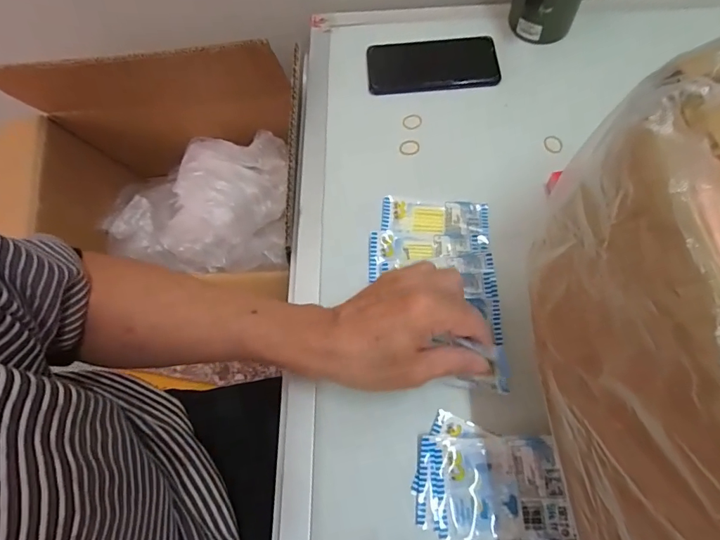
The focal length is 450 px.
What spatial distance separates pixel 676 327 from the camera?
0.553 ft

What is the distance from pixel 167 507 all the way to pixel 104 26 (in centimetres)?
62.9

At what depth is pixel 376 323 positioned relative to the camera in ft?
1.014

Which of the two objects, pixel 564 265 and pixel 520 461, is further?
pixel 520 461

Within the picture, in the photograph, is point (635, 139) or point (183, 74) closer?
point (635, 139)

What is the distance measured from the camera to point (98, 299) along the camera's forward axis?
324 millimetres

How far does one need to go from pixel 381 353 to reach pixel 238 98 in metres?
0.501

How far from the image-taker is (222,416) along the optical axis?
28.47 inches

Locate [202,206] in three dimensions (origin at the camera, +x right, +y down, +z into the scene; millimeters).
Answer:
(-219, -89, 639)

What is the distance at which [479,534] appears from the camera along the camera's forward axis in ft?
1.107

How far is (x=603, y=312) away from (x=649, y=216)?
5.4 cm

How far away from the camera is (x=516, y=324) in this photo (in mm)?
432

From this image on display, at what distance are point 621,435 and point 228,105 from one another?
0.648 m

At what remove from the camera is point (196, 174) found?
64.8cm

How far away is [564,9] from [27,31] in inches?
27.61

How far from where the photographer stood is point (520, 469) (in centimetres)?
34.6

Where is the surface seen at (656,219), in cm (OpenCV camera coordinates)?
(12.2, -2.1, 18.0)

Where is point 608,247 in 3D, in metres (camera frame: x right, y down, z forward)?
(0.114, -0.010, 0.203)

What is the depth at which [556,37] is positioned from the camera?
0.530 meters

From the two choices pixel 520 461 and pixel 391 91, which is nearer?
pixel 520 461

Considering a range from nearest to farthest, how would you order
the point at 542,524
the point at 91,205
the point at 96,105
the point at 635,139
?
1. the point at 635,139
2. the point at 542,524
3. the point at 96,105
4. the point at 91,205

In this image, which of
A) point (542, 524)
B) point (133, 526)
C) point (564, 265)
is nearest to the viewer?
point (564, 265)

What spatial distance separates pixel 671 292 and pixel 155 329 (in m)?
0.311
